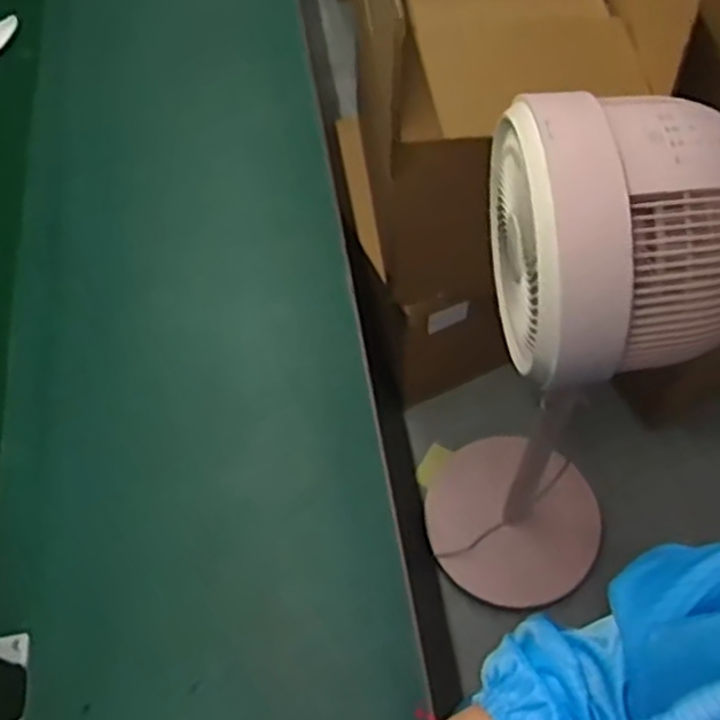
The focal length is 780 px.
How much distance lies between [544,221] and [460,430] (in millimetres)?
1055

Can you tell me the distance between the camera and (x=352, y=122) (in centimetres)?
159.0

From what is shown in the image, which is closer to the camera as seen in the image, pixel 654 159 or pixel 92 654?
pixel 654 159

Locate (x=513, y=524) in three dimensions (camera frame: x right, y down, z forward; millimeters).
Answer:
(302, 323, 1530)

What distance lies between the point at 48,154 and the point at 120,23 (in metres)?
0.357

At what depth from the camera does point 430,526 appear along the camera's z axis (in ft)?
5.325

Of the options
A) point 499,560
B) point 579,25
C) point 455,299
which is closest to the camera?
point 579,25

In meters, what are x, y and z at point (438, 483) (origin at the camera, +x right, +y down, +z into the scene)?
(0.163, 0.254, 1.609)

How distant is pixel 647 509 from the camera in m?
1.663

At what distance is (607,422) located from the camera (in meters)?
1.688

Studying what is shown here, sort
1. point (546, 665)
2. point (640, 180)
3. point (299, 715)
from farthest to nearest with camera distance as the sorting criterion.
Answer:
1. point (299, 715)
2. point (640, 180)
3. point (546, 665)

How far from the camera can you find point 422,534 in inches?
60.55

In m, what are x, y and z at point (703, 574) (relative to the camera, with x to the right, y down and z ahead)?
(0.167, 0.104, 0.375)

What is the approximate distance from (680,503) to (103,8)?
4.889 ft

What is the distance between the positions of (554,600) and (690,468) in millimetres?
459

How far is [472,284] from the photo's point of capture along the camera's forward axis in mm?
1262

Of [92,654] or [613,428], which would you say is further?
[613,428]

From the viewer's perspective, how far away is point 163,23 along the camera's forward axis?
1.236m

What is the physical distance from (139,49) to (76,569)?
797 millimetres

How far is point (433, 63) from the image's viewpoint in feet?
4.168

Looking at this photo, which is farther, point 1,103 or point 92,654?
point 1,103

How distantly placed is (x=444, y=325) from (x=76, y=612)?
0.903 meters

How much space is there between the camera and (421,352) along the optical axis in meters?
1.551
